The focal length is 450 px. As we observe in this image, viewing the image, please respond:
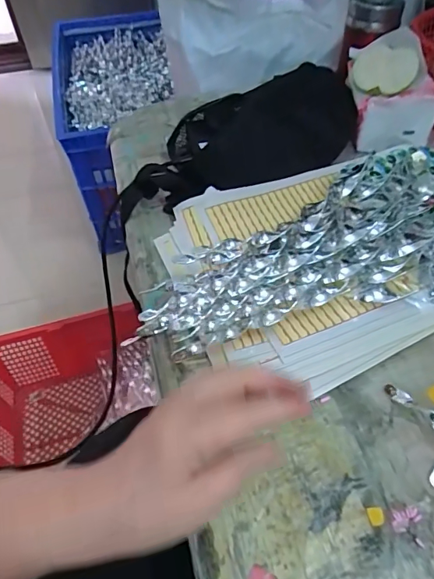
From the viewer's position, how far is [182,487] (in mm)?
244

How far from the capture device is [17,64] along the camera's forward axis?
229.5 centimetres

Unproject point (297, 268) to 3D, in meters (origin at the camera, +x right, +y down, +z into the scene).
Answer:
(0.072, -0.019, 0.407)

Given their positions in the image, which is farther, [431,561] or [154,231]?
[154,231]

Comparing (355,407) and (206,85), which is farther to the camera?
(206,85)

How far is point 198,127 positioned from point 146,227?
5.94 inches

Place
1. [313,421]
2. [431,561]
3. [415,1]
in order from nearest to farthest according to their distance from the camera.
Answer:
[431,561] < [313,421] < [415,1]

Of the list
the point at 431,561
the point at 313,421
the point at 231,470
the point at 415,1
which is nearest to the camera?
the point at 231,470

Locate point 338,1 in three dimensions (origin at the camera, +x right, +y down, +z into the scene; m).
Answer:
(0.210, -0.499, 0.752)

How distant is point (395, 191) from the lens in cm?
50.8

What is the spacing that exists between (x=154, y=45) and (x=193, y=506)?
1626mm

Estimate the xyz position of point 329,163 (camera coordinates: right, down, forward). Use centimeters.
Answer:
(14.2, -15.9, 56.1)

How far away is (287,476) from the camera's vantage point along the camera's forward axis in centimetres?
34.2

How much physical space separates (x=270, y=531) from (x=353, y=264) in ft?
0.737

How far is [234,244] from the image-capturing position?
16.83 inches

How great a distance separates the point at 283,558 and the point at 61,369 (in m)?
0.898

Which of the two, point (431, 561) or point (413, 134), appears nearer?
point (431, 561)

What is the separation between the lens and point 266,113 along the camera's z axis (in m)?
0.543

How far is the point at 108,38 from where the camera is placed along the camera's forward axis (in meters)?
1.582

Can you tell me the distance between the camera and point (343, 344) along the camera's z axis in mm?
396

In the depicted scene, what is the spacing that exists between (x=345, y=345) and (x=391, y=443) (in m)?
0.084

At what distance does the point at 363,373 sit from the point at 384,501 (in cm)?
9.8

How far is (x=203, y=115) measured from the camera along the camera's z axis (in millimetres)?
561
